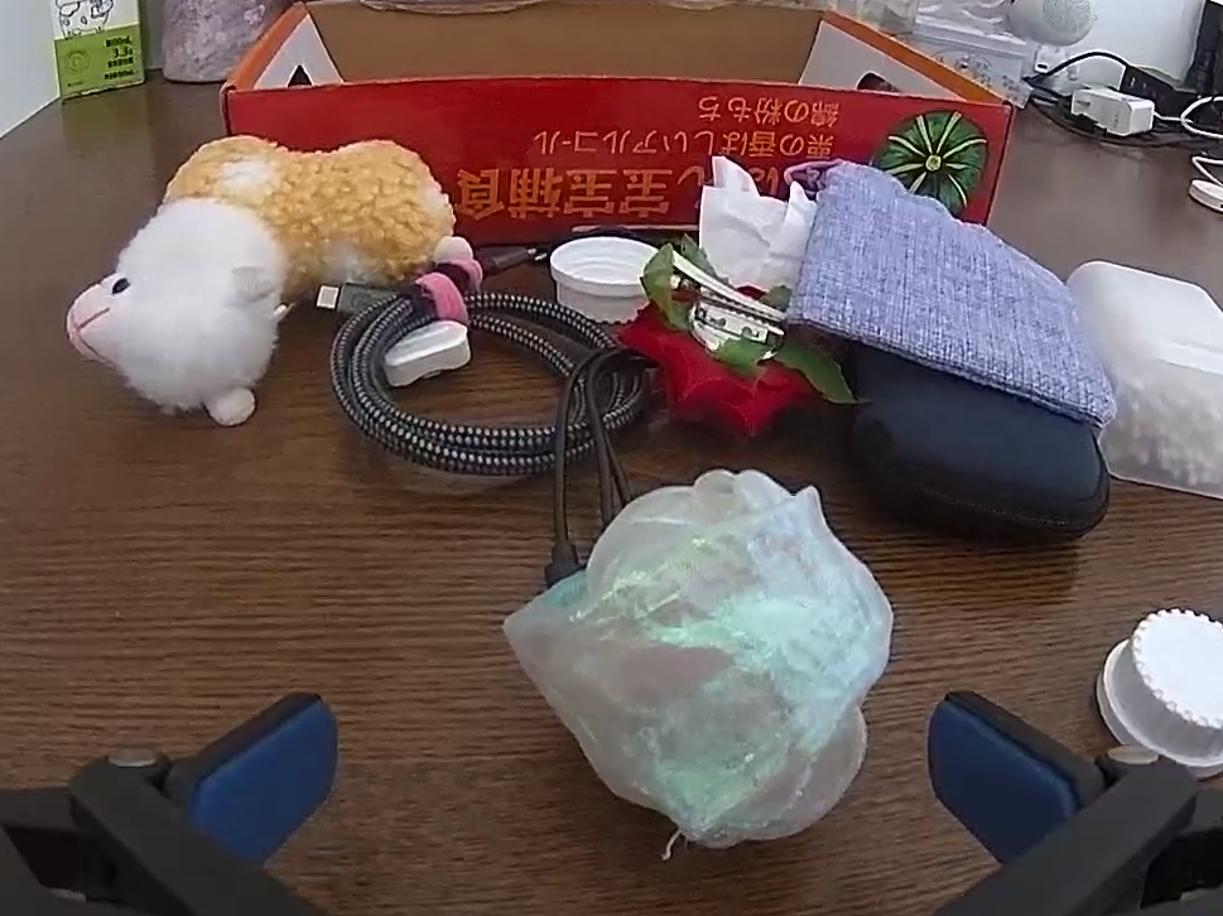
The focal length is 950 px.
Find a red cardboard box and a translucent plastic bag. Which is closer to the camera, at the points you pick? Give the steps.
Red cardboard box: pixel (553, 116), depth ~ 33.9 cm
Translucent plastic bag: pixel (707, 663), depth ~ 13.8 cm
Compare the depths: 13.8 < 33.9
Closer to the camera: translucent plastic bag
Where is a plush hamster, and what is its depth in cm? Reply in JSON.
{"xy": [251, 225], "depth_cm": 26.8}
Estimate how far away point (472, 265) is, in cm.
29.8
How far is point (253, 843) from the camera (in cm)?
10.9
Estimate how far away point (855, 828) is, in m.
0.17
